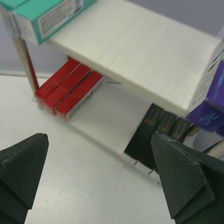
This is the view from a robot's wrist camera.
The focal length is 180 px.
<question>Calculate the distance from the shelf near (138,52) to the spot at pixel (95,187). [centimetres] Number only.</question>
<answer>38.6</answer>
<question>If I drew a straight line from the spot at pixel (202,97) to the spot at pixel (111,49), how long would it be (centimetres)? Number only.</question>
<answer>16.2</answer>
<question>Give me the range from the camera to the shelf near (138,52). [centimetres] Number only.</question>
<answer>31.2</answer>
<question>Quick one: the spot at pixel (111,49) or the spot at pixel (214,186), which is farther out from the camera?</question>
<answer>spot at pixel (111,49)</answer>
